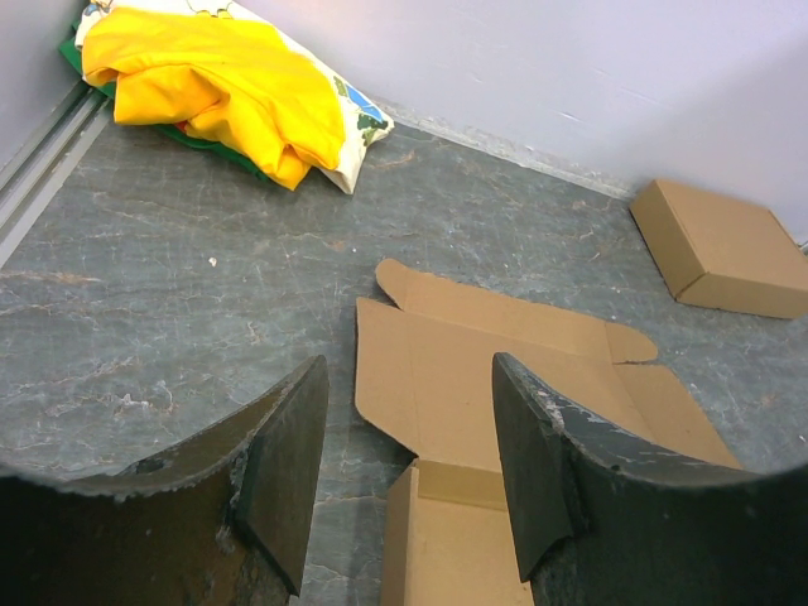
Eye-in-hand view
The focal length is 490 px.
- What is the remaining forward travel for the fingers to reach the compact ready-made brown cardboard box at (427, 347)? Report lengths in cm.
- The compact ready-made brown cardboard box at (427, 347) is 19.4 centimetres ahead.
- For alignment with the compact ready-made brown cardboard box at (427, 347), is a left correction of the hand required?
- No
